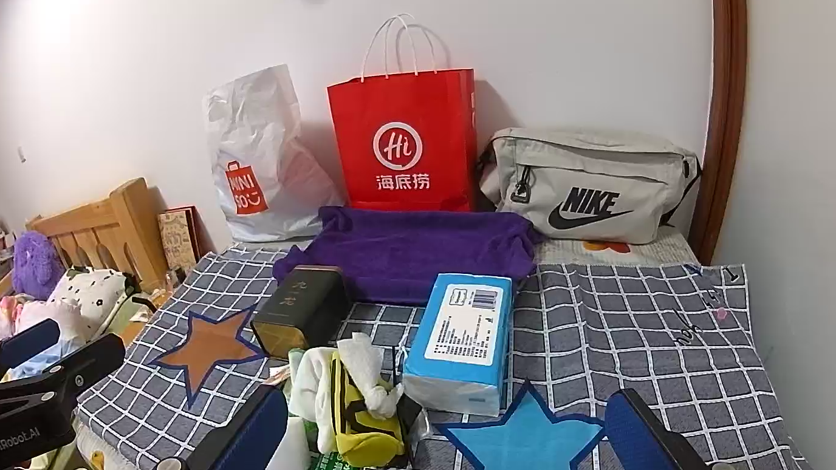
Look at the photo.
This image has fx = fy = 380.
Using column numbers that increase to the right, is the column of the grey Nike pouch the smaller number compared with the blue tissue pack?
no
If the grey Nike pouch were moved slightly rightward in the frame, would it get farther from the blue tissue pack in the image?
yes
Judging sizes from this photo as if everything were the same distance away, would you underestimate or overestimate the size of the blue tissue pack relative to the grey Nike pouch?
overestimate
